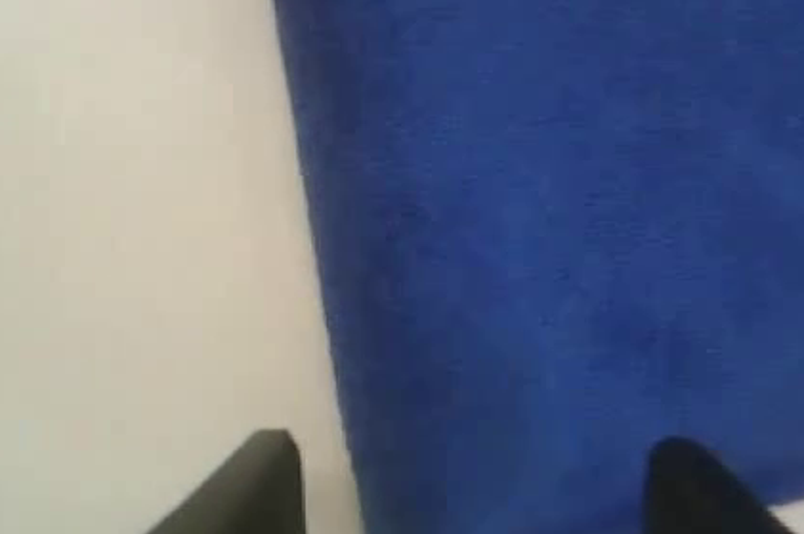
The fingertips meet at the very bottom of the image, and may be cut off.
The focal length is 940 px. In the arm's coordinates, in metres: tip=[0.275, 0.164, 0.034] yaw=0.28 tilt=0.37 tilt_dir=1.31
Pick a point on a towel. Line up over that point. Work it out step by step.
Towel: pixel (669, 126)
Going straight down, the gripper lands at: (437, 457)
Error right in the picture ≈ 0.038 m
Error up in the picture ≈ 0.053 m
Picture right, in the arm's axes = (cos(yaw), sin(yaw)) = (cos(0.28), sin(0.28)) = (0.961, 0.276)
Picture up, in the arm's axes = (-sin(yaw), cos(yaw)) = (-0.276, 0.961)
Move = error right × picture right + error up × picture up = 0.038 × (0.961, 0.276) + 0.053 × (-0.276, 0.961) = (0.022, 0.061) m
Goal = tip + move = (0.275, 0.164) + (0.022, 0.061) = (0.297, 0.225) m
Length of the move = √(0.022² + 0.061²) = 0.065 m
Lined up before the move (within 0.02 m)? 0.065 ≥ 0.02, so no
